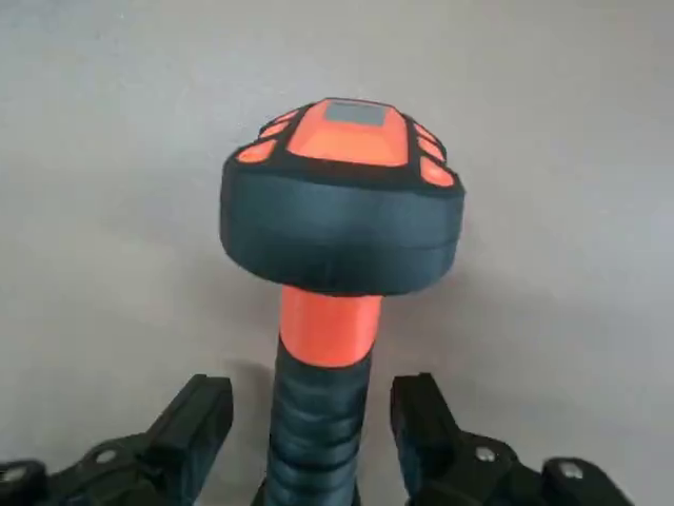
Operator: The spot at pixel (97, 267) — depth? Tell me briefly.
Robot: About 19.4 cm.
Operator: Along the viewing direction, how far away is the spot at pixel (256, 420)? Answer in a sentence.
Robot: The spot at pixel (256, 420) sits about 20.0 cm away.
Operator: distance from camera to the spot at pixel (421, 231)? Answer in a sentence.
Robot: I'd estimate 9.2 cm.
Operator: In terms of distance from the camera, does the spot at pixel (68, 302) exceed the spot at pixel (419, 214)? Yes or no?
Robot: yes
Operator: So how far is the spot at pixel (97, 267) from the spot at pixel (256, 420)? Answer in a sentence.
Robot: It comes to 10.7 cm.
